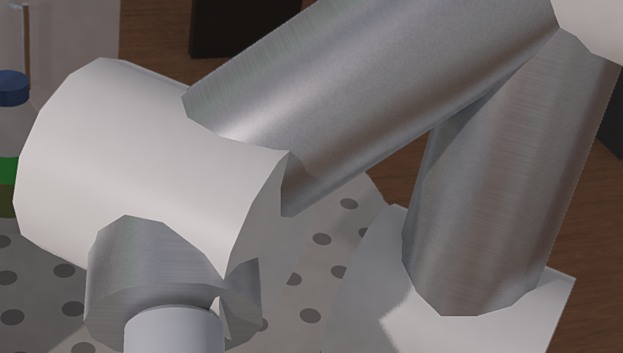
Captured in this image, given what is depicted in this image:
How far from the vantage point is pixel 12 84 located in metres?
0.67

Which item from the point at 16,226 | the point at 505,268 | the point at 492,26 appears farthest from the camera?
the point at 16,226

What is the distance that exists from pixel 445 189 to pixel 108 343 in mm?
182

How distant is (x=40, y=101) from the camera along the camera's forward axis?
1.71 meters

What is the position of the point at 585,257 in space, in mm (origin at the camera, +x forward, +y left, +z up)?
(2182, -634, -186)

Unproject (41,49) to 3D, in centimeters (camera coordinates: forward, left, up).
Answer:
(165.2, 47.2, 22.2)

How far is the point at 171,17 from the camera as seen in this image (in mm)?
2861

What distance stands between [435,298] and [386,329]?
0.105 ft

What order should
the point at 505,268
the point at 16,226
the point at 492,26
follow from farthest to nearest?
the point at 16,226 → the point at 505,268 → the point at 492,26

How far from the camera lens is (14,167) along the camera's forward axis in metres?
0.68

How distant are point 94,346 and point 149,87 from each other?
25.4cm

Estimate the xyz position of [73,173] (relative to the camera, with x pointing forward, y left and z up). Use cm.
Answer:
(42.9, 10.8, 0.2)

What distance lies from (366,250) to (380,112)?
125mm

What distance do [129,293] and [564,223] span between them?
2.00m

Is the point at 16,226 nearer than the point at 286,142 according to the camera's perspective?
No

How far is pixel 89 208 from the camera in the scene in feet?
1.41

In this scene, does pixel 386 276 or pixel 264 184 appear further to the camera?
pixel 386 276

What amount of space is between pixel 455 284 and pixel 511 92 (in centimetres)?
11.2

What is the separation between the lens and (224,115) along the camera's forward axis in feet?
1.40

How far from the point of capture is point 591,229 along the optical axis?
2278mm

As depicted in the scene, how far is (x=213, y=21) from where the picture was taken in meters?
2.62

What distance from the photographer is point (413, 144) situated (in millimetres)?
2472
